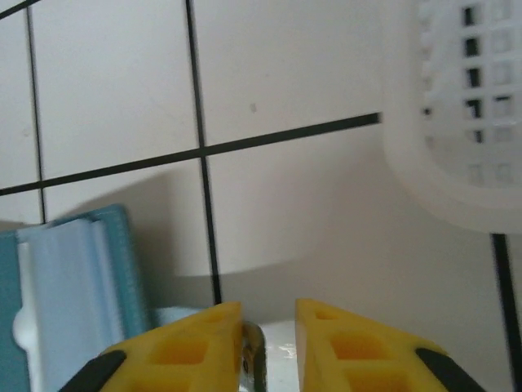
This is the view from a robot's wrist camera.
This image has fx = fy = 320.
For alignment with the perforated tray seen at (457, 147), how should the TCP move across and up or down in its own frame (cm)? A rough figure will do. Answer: right by 6 / up by 4
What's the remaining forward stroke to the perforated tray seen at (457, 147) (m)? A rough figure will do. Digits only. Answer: 0.03
